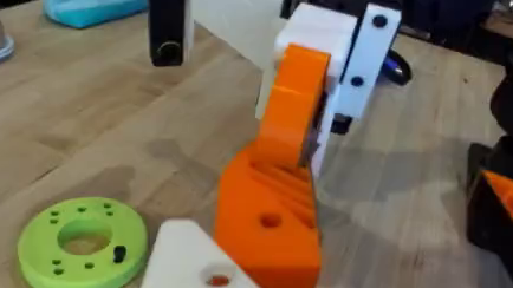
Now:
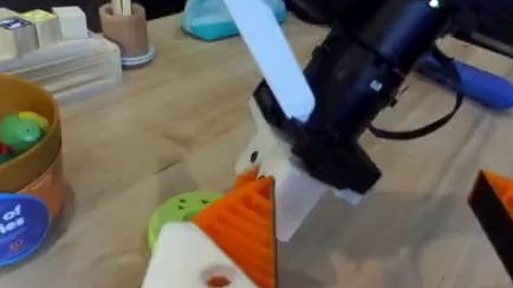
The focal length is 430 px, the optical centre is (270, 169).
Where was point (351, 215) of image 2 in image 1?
hidden
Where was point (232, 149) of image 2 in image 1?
[119, 146]
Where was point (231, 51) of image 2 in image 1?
[105, 38]
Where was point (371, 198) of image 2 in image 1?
hidden
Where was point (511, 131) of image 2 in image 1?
[392, 99]
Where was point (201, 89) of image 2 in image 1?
[76, 82]
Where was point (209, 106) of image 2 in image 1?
[87, 101]
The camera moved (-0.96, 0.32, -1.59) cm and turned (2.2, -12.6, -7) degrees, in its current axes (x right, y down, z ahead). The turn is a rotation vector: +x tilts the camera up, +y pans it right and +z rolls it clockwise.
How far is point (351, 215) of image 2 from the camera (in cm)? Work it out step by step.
Same point in image 1: hidden, so can't triangulate
Estimated depth ≈ 42.3 cm
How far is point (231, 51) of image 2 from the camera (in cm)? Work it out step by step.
Same point in image 1: (105, 38)
Lens distortion: small
Corrected for the turn = (105, 38) rotated by (-2.2, 12.6, 7) degrees = (222, 50)
Disparity in x = 222 - 231 = -9 px, too small to triangulate
Estimated depth ≈ 68.4 cm
